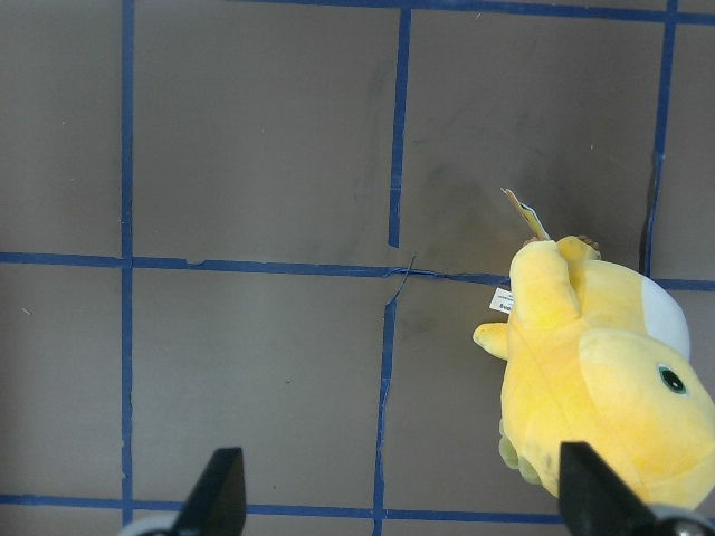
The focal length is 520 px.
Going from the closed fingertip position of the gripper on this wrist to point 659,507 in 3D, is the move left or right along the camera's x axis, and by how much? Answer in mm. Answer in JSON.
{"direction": "right", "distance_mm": 140}

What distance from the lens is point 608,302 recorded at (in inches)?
13.32

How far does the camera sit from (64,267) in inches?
18.62

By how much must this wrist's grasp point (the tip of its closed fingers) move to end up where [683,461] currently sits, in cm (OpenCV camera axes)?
(15.8, 4.3, 11.1)

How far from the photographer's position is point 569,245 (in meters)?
0.394

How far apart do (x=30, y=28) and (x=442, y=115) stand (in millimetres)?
369

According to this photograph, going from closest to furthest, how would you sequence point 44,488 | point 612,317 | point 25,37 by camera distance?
point 612,317
point 25,37
point 44,488

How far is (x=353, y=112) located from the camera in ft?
1.508

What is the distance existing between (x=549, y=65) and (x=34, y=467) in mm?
605

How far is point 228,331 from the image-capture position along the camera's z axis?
0.480m

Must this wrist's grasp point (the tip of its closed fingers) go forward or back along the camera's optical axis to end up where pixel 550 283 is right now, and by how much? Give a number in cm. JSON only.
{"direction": "forward", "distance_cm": 18.2}

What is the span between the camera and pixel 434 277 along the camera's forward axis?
1.558ft

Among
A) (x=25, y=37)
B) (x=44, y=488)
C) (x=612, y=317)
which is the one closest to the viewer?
(x=612, y=317)

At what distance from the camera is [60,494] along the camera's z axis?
1.624 feet

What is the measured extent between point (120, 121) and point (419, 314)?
1.047ft

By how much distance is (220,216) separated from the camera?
18.46 inches

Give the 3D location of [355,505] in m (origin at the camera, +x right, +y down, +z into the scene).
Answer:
(-0.003, 0.226, 0.497)

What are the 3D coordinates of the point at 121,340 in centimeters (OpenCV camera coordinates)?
(-22.0, 6.5, 48.0)

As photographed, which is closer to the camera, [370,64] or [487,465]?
[370,64]

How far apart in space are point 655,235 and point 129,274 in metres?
0.481

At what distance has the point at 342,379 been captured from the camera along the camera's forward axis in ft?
1.589

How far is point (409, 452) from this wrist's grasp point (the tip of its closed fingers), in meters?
0.353

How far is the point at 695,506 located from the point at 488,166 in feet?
0.970

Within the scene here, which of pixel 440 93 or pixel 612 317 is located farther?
pixel 440 93

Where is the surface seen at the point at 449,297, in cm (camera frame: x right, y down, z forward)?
(8.3, 2.6, 47.7)

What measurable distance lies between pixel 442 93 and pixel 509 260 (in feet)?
0.529
